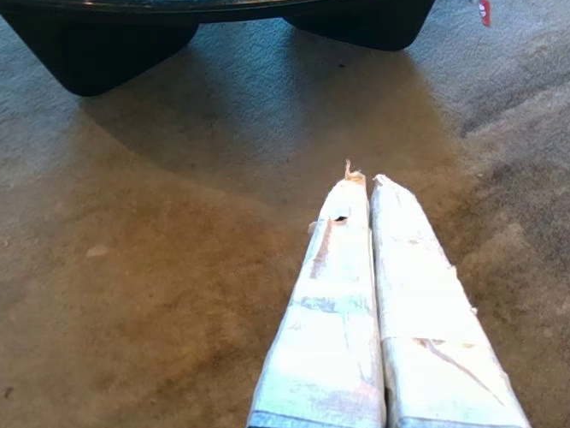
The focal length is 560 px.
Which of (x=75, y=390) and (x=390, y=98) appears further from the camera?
(x=390, y=98)

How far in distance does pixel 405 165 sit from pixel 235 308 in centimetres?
33.6

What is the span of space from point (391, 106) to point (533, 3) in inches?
14.77

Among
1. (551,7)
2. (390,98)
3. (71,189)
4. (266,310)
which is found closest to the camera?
(266,310)

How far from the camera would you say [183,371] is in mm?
702

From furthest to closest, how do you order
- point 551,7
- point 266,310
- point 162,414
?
1. point 551,7
2. point 266,310
3. point 162,414

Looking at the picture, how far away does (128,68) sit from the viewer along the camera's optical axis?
34.89 inches

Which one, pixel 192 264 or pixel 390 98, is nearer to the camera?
pixel 192 264

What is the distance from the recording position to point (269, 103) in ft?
2.934

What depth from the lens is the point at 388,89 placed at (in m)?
0.908

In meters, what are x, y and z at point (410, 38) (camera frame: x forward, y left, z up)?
(0.915, -0.209, 0.292)

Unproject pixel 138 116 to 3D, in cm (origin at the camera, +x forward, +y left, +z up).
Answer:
(88.2, 22.9, 15.1)

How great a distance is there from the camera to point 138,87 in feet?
2.979

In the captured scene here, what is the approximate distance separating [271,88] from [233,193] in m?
0.202

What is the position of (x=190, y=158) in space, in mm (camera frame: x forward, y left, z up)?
(847, 142, 82)

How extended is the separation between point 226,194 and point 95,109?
26.3 centimetres

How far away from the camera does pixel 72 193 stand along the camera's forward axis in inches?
32.23

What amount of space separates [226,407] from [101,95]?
20.82 inches

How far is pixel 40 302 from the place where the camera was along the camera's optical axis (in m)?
0.744

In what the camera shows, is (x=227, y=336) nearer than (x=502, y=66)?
Yes

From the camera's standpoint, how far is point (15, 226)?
794 mm

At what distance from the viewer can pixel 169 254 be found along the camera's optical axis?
0.775m

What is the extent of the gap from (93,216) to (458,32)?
0.685 m
